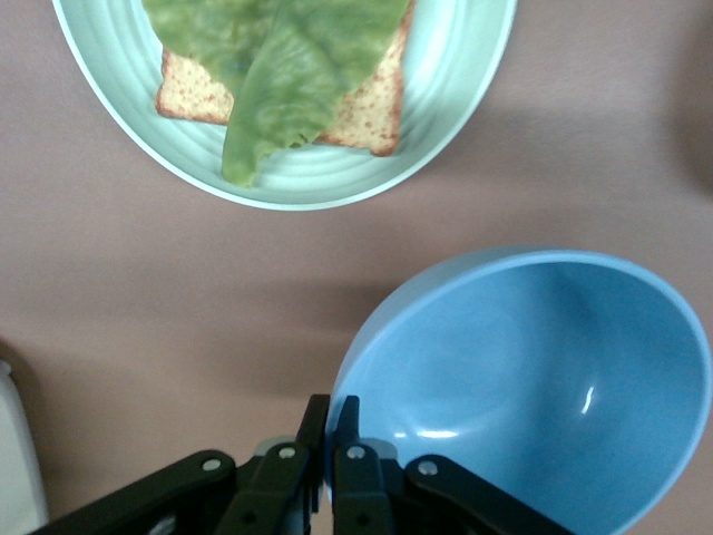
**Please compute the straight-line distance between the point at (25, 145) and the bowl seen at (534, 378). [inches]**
about 11.2 in

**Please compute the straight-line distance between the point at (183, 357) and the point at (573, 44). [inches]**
about 11.3 in

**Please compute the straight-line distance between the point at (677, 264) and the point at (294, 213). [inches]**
about 9.2 in

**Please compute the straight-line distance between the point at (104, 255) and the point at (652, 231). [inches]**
about 12.8 in

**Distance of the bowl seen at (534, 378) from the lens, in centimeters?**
about 18.8 cm

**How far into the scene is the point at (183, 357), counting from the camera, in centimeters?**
about 27.8 cm

